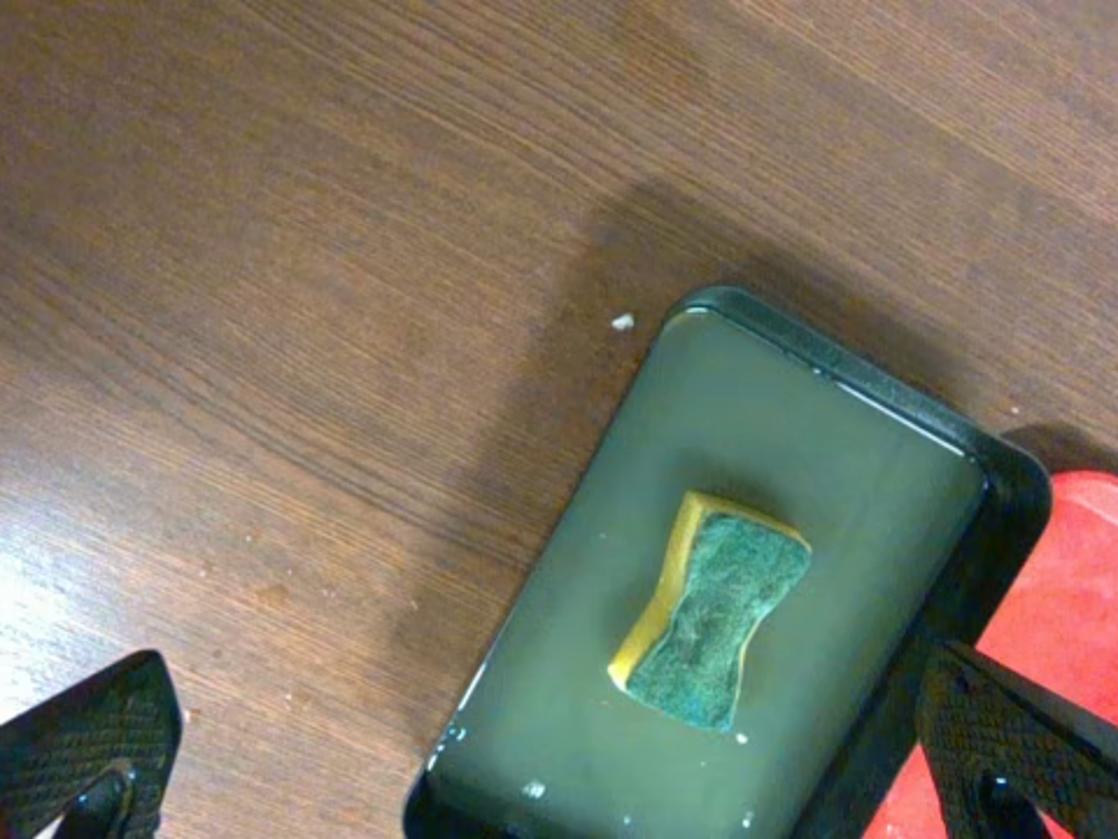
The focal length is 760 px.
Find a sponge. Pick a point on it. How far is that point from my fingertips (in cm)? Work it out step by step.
Where the fingertips would meet: pixel (547, 688), depth ≈ 9.5 cm
Sponge: pixel (734, 567), depth ≈ 32.3 cm
Forward = object depth - fingertip depth = 32.3 - 9.5 = 22.8 cm
Right of the fingertips ≈ 7.8 cm
Down from the fingertips ≈ 2.9 cm
Distance = sqrt(forward^2 + right^2 + down^2) = sqrt(22.8^2 + 7.8^2 + 2.9^2) = 24.3 cm
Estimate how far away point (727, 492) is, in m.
0.35
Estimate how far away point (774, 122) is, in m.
0.33
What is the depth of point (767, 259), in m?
0.34
